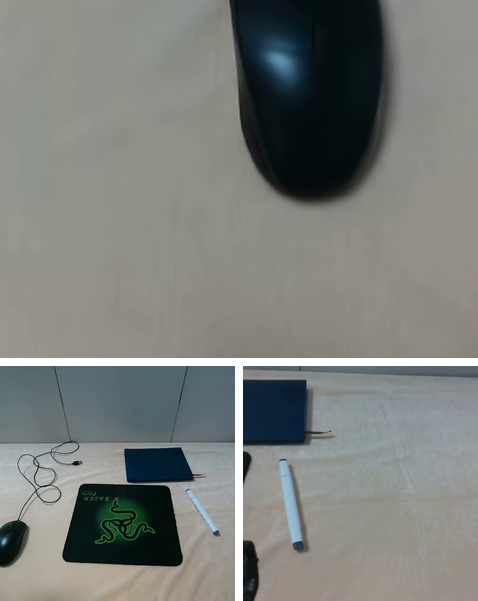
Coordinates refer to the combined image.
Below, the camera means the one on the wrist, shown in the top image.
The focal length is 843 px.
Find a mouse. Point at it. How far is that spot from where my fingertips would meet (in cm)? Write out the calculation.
Where the fingertips would meet: pixel (170, 295), depth ≈ 12.4 cm
Mouse: pixel (307, 56), depth ≈ 32.4 cm
Ahead = object depth - fingertip depth = 32.4 - 12.4 = 20.0 cm
Right of the fingertips ≈ 5.8 cm
Down from the fingertips ≈ -4.3 cm
Straight-line distance = √(ahead² + right² + down²) = √(20.0² + 5.8² + (-4.3)²) = 21.3 cm
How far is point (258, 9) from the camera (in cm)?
33.0
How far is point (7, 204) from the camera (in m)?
0.348
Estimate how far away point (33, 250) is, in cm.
34.5
